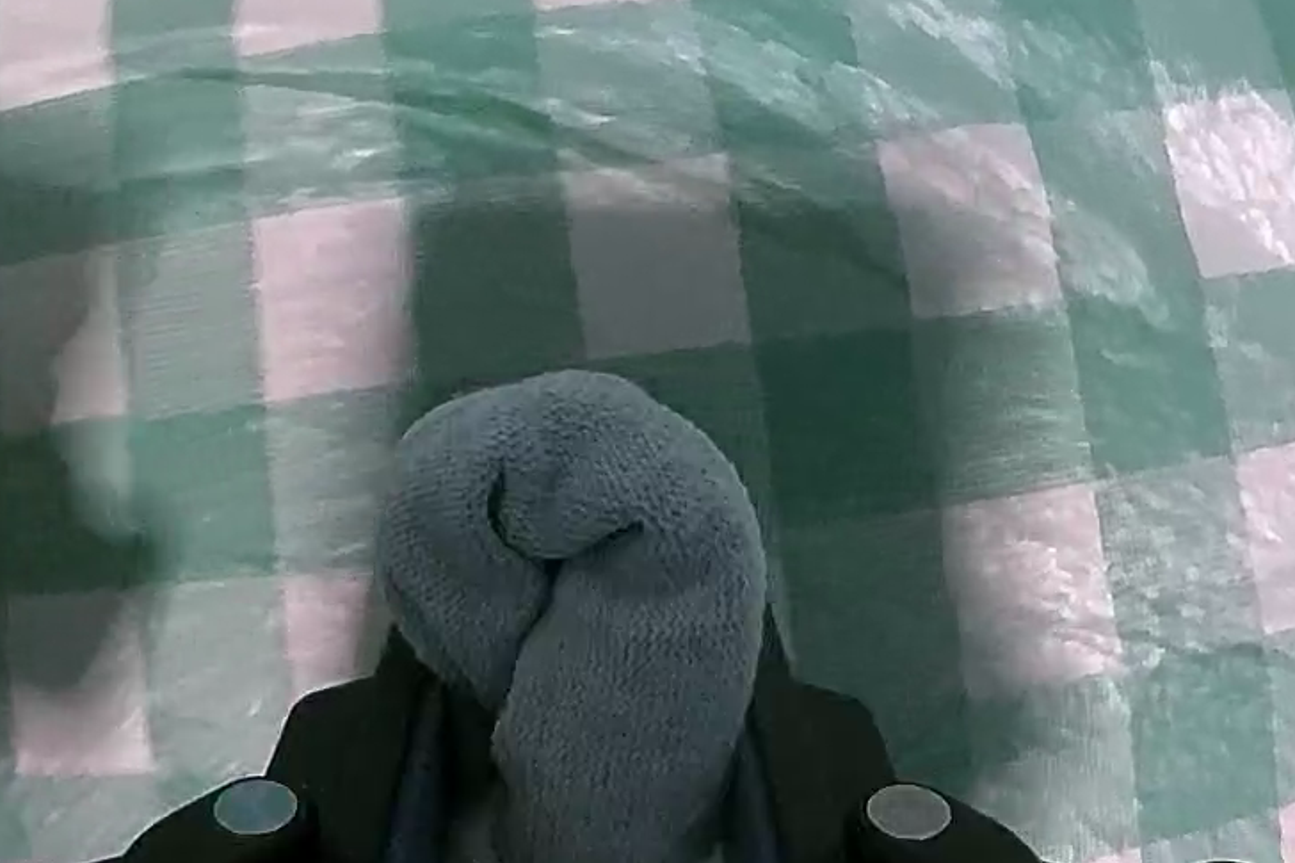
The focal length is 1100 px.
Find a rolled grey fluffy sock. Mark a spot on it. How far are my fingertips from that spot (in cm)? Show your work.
Where the fingertips would meet: pixel (593, 634), depth ≈ 12.9 cm
Rolled grey fluffy sock: pixel (564, 659), depth ≈ 9.0 cm
Ahead = object depth - fingertip depth = 9.0 - 12.9 = -3.9 cm
Right of the fingertips ≈ -0.3 cm
Down from the fingertips ≈ -0.9 cm
Distance = √(ahead² + right² + down²) = √((-3.9)² + (-0.3)² + (-0.9)²) = 4.0 cm
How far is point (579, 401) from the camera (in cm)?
9.8
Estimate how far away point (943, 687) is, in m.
0.18
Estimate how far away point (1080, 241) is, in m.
0.19
